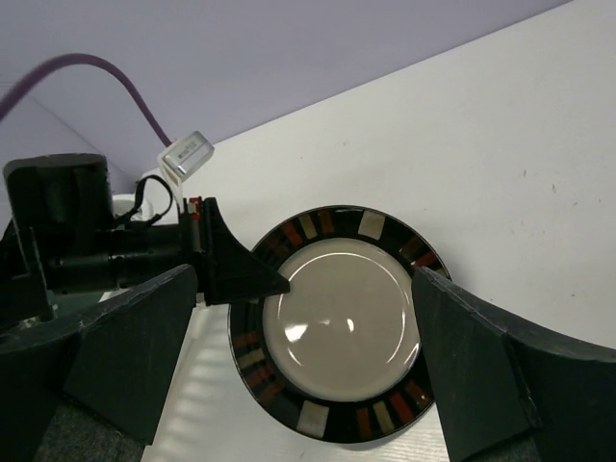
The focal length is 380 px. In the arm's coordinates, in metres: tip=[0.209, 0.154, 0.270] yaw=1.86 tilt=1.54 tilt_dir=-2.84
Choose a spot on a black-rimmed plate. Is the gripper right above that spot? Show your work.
Black-rimmed plate: pixel (328, 355)
Spot straight below the gripper: (464, 411)
Error right in the picture: about -0.107 m
Error up in the picture: about 0.054 m
Picture right, in the arm's axes = (cos(yaw), sin(yaw)) = (cos(1.86), sin(1.86)) = (-0.285, 0.958)
Picture up, in the arm's axes = (-sin(yaw), cos(yaw)) = (-0.958, -0.285)
Move = error right * picture right + error up * picture up = -0.107 * (-0.285, 0.958) + 0.054 * (-0.958, -0.285) = (-0.021, -0.118) m
Goal = tip + move = (0.209, 0.154) + (-0.021, -0.118) = (0.188, 0.036) m
Length of the move = sqrt((-0.021)^2 + (-0.118)^2) = 0.120 m
Lined up (within 0.02 m)? 0.120 >= 0.02, so no
